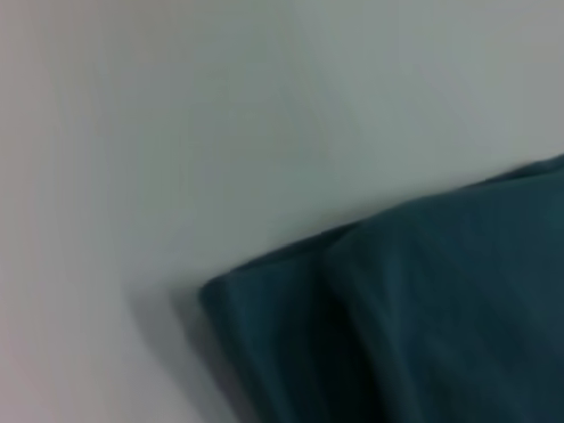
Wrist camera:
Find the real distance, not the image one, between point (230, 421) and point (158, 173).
Approx. 0.078 metres.

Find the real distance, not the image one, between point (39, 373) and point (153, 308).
Approx. 0.036 metres.

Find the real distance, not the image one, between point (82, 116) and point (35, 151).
Approx. 0.020 metres.

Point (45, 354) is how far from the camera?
Approx. 0.180 metres.

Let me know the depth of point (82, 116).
Approx. 0.214 metres.

